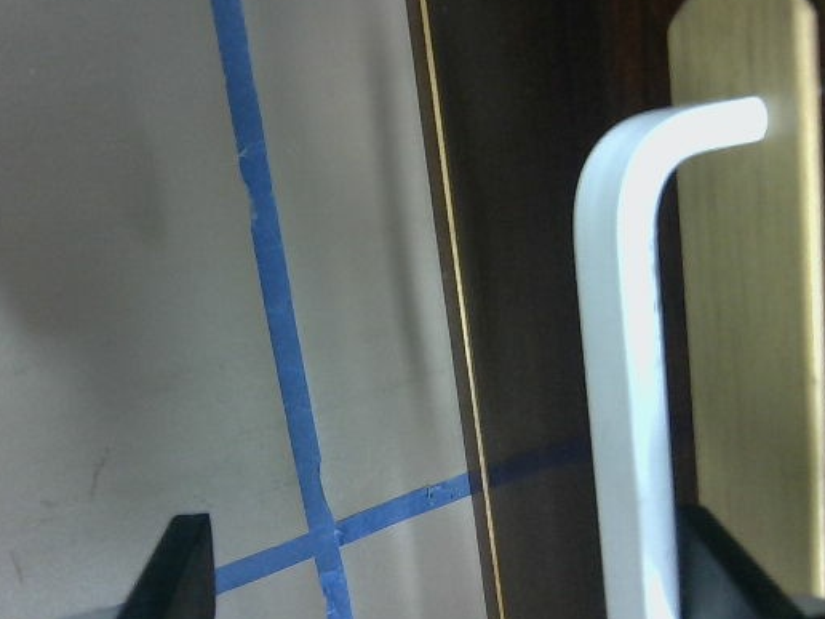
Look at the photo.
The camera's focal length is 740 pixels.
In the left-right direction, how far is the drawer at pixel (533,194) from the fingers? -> 3.2 cm to the right.
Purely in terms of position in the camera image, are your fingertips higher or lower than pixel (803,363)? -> Lower.
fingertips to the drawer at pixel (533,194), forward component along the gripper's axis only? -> Approximately 6.3 cm.
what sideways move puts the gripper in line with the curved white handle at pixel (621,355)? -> 3.0 cm to the right.
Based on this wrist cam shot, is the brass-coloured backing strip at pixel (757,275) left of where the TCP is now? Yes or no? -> No.
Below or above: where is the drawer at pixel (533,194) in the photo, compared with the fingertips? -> Above.
